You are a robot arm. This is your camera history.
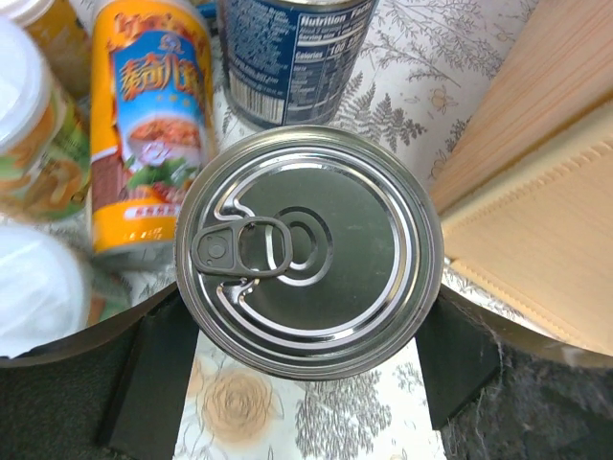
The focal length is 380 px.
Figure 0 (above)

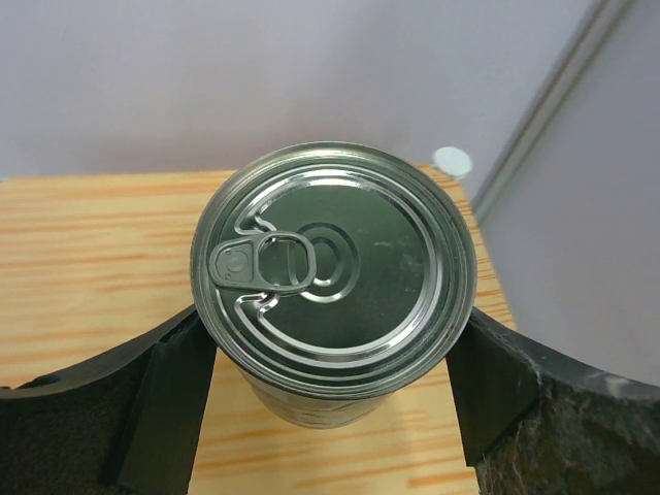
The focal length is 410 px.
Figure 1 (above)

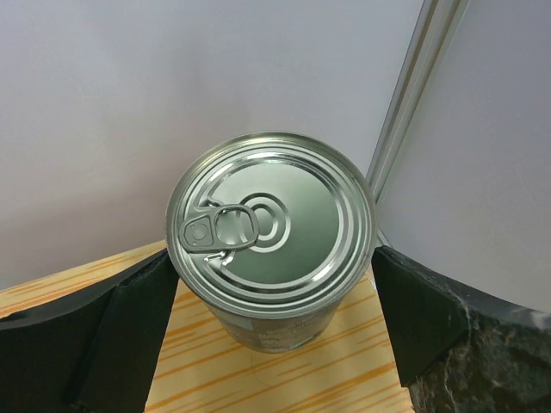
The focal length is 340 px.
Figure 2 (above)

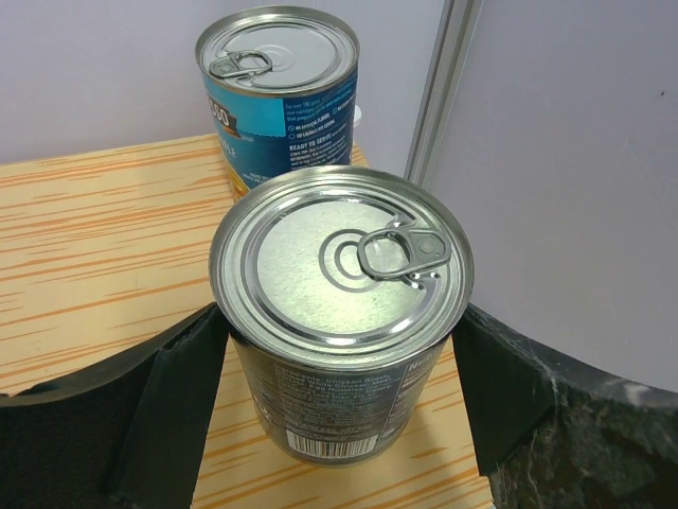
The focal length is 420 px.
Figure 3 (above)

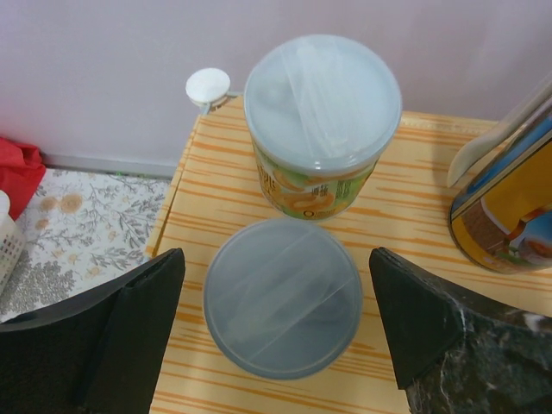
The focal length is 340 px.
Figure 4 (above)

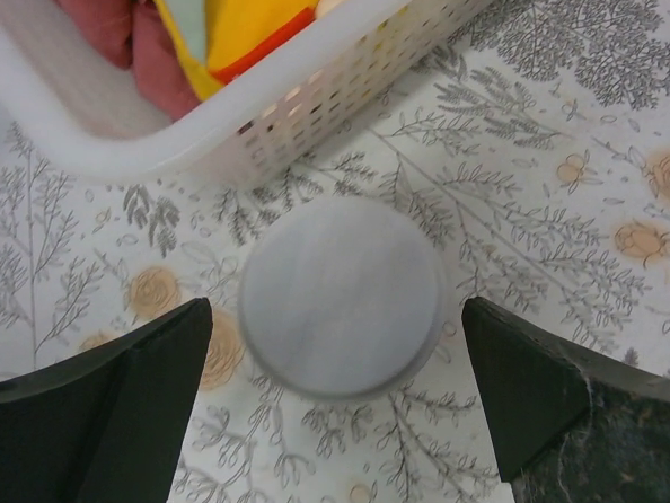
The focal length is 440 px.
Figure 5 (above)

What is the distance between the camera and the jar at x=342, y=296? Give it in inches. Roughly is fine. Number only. 5
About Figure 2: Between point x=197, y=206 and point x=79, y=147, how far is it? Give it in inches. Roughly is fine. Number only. 10
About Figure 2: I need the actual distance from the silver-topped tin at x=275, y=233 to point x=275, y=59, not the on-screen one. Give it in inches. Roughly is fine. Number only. 10
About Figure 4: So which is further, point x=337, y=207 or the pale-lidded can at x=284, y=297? point x=337, y=207
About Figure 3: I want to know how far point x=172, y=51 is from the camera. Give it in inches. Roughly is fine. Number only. 16
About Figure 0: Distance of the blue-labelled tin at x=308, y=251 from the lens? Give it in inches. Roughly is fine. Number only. 5
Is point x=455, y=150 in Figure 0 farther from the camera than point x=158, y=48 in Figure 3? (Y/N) N
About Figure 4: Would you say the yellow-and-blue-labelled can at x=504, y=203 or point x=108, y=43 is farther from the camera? point x=108, y=43
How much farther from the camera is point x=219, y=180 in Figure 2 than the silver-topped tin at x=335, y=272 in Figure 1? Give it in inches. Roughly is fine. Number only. 1
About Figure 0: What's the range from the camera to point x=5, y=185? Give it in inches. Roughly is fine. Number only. 7
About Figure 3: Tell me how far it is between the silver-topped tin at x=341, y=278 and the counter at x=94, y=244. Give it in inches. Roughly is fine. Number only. 8
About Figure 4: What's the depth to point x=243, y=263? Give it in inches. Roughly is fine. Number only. 6
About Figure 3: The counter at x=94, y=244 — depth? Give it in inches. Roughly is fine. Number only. 11
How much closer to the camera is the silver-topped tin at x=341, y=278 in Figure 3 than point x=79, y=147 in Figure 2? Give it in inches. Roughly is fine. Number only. 7
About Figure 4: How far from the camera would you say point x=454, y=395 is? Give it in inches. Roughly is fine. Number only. 3
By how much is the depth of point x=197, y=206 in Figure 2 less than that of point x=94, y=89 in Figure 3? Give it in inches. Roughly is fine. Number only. 11
